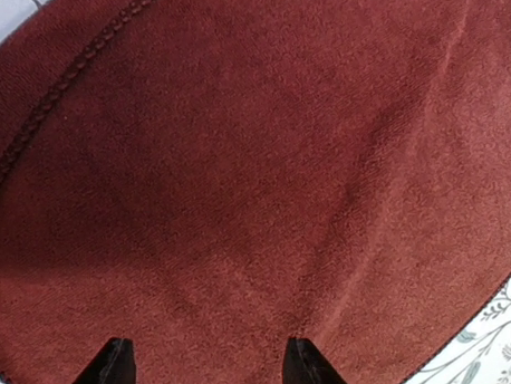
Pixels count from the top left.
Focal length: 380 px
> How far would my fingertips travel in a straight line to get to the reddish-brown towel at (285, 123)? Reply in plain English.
The Euclidean distance from the gripper fingertips to the reddish-brown towel at (285, 123) is 9.6 cm.
